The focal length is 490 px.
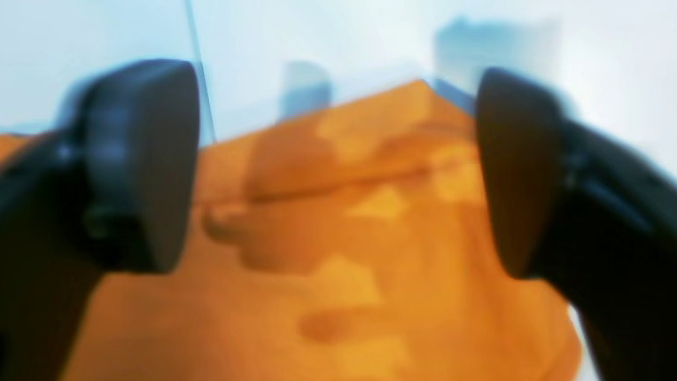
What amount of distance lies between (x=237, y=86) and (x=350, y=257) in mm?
85

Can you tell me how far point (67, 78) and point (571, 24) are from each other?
7.88 inches

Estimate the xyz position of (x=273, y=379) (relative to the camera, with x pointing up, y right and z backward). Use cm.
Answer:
(-8.9, -3.1, -24.1)

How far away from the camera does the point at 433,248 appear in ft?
0.657

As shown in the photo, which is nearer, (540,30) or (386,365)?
(540,30)

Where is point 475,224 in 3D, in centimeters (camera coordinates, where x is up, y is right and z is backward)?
(-1.3, 5.4, -19.3)

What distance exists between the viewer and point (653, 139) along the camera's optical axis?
16.9 cm

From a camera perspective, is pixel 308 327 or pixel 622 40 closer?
pixel 622 40

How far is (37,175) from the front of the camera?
68 mm

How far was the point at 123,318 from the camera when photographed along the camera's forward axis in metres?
0.249

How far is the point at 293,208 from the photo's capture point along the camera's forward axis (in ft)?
0.674

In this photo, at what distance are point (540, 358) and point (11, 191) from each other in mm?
205

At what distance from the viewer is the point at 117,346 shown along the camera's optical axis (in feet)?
0.844

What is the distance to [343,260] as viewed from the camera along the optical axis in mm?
210

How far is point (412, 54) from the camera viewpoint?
0.174 m

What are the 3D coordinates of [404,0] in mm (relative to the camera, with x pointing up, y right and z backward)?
(68, 23, -167)

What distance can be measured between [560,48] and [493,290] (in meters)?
0.098

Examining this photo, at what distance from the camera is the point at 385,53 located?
0.175 m

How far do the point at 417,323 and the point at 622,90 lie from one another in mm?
122

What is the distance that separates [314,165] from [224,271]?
0.069 meters
